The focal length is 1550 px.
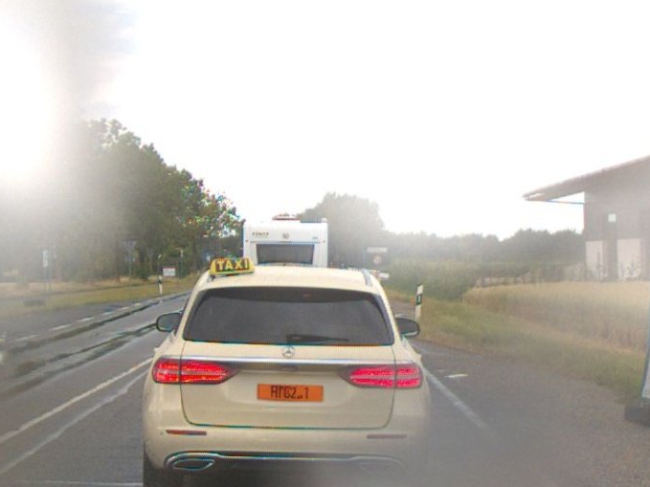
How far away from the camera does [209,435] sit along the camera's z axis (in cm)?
886

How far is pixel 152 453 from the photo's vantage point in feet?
29.2

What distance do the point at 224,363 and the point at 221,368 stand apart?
0.03 m

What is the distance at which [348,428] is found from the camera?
8.94 meters

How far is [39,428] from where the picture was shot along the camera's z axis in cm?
1444

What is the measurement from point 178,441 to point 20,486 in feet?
6.92

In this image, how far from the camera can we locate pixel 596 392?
67.0 feet

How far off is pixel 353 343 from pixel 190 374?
968 mm

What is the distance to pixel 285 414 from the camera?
8.91m

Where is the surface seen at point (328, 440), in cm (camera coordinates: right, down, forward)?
(2, 108, 886)

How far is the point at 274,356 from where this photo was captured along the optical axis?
8.94m

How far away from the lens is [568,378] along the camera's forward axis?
22431mm

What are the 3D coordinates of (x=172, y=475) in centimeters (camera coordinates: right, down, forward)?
(-89, 131, 910)

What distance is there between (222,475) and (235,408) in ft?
1.24

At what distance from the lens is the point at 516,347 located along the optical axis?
1095 inches

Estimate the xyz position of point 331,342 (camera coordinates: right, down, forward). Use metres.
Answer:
(0.04, 0.55, 8.97)
